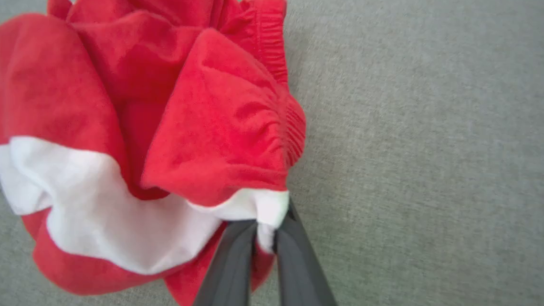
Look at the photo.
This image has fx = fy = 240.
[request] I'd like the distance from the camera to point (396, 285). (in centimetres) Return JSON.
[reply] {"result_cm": 12.6}
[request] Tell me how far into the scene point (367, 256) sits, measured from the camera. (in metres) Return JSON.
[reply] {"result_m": 0.130}
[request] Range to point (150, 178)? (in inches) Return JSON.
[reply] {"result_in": 3.1}
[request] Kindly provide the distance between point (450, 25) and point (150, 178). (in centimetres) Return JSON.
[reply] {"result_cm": 24.9}
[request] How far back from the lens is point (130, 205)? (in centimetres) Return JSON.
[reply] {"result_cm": 8.1}
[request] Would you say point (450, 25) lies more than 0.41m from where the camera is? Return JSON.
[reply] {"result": false}
